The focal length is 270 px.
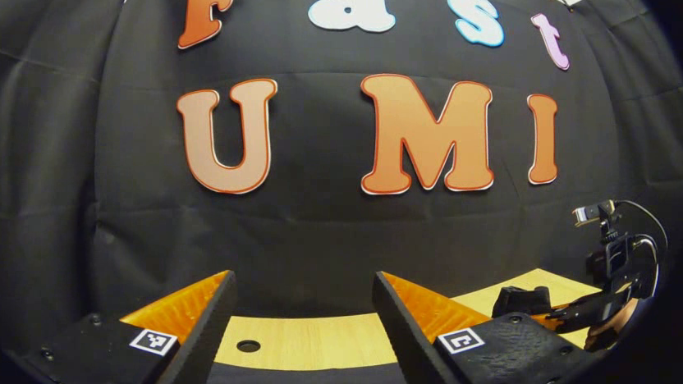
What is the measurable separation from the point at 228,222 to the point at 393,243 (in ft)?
1.40

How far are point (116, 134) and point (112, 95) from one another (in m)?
0.14

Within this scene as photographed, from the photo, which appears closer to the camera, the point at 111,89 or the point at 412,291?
the point at 412,291

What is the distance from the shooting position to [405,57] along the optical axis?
581 mm

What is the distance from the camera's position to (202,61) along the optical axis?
0.56 metres

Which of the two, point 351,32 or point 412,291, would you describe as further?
point 351,32

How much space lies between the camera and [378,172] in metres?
0.61

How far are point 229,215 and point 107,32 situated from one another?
0.79 metres

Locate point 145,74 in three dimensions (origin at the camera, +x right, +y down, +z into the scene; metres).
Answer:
(-0.560, -0.380, 0.530)

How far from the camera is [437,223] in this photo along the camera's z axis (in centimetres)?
65.5

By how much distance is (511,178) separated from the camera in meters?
0.65

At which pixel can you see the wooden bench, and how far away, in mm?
(304, 344), 524 mm

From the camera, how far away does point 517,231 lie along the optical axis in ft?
2.21

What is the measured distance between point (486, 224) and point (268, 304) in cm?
66.8

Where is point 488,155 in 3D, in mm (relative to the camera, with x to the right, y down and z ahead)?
(406, -100, 636)

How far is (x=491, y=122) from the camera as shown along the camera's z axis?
635mm

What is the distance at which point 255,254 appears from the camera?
64.4cm
